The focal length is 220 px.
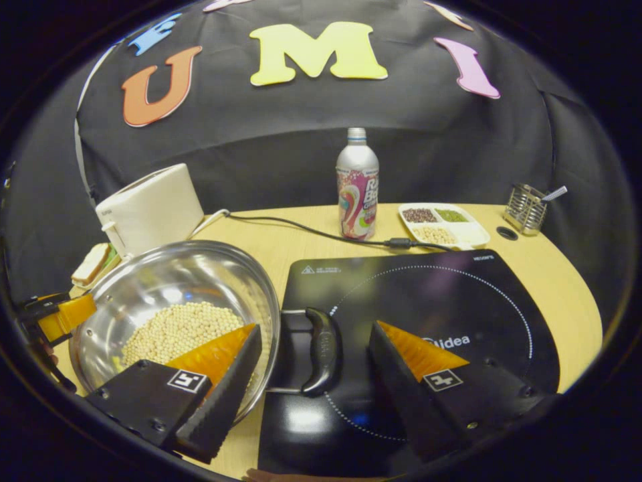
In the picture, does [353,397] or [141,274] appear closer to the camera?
[353,397]

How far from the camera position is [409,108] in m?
0.428

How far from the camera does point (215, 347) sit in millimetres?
100

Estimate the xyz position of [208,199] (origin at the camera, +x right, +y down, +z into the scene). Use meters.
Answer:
(-0.336, -0.142, 0.574)

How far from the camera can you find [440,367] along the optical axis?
74 mm

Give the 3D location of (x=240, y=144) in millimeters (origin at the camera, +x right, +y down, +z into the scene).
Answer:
(-209, -291, 489)

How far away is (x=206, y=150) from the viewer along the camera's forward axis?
0.481m

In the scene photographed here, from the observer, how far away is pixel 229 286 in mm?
220

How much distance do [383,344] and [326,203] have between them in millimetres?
526

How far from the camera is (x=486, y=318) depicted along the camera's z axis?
0.142 meters

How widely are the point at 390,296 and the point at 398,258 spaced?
0.062 m

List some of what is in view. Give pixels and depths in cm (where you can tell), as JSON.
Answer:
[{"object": "round steel pot", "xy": [176, 294], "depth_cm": 22.4}, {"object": "printed metal bottle", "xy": [358, 183], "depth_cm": 29.6}, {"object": "wire holder", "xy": [525, 209]}, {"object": "wooden table", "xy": [551, 282]}, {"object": "flat black induction cooktop", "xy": [418, 294], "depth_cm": 18.2}]

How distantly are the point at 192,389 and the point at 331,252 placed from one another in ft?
0.966

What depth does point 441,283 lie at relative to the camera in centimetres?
19.0

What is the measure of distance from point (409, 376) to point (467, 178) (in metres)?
0.674

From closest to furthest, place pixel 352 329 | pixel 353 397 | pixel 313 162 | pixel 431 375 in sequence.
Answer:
1. pixel 431 375
2. pixel 353 397
3. pixel 352 329
4. pixel 313 162

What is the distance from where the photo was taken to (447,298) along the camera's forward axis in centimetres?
17.3

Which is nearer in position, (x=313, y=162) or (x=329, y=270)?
(x=329, y=270)
